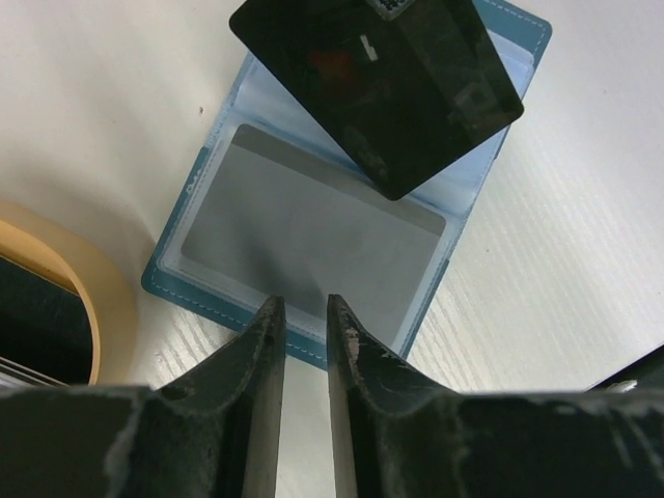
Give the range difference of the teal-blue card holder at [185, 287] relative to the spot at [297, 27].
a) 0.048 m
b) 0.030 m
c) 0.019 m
a
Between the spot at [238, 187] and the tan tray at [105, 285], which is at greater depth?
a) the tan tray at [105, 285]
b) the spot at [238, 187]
b
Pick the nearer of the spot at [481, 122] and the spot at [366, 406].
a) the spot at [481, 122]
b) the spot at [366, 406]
b
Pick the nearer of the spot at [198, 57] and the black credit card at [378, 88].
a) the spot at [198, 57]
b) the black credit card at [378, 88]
b
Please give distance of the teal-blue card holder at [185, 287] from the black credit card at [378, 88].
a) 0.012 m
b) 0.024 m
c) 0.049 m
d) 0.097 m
d
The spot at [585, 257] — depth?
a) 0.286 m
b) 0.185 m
b
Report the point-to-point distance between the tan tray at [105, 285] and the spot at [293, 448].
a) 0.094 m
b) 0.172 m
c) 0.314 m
a
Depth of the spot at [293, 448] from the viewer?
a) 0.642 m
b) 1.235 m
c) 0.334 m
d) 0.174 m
d
